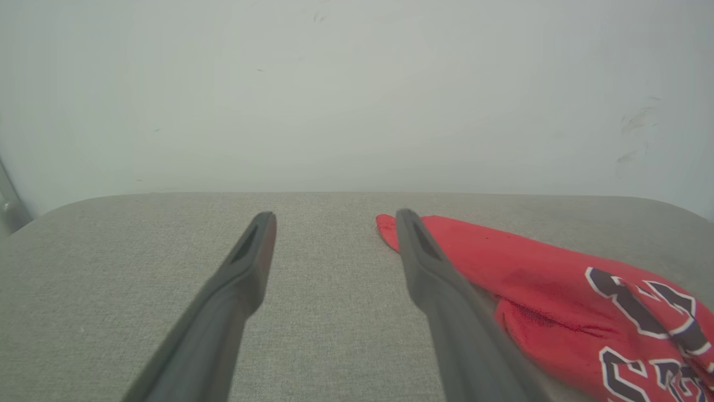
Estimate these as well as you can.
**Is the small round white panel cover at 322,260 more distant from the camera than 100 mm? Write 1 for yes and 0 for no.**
not in frame

**For the log: distance between the point at 671,215 and the point at 157,106, in mm?**
about 949 mm

**please estimate depth for the garment at 573,306
(in mm)**
about 228 mm

